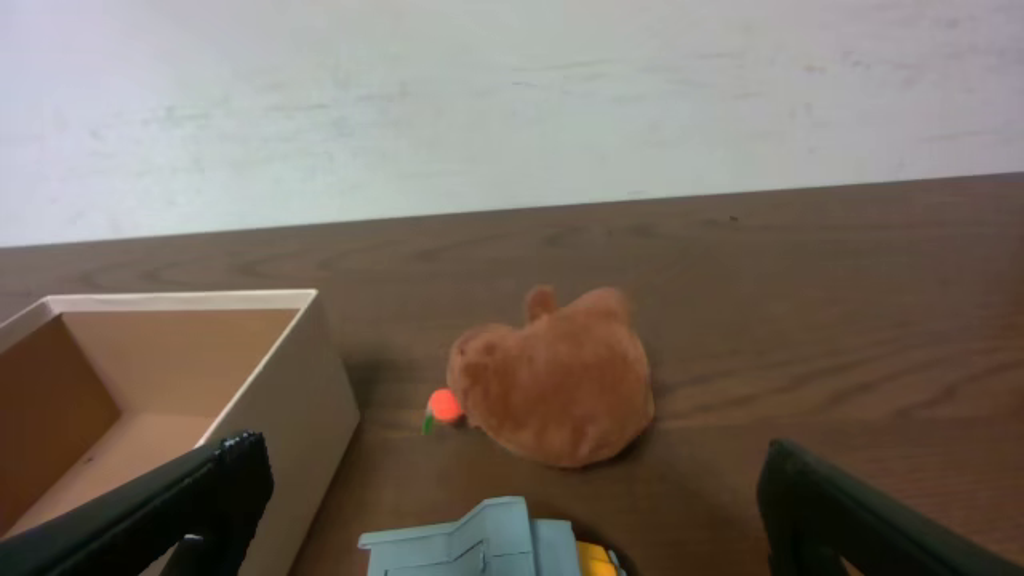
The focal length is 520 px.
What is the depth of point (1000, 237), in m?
0.462
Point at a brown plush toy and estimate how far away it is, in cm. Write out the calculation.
Position in the image: (549, 378)
Edge pixels: (464, 411), (642, 347)
Apparent size = √((642 − 464)² + (411 − 347)²) = 189 px
Real size ≈ 10.4 cm
Depth = focal length × real size / apparent size = 520 × 10.4 / 189 = 28.6 cm
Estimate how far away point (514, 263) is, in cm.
51.3
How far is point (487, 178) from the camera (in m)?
0.592
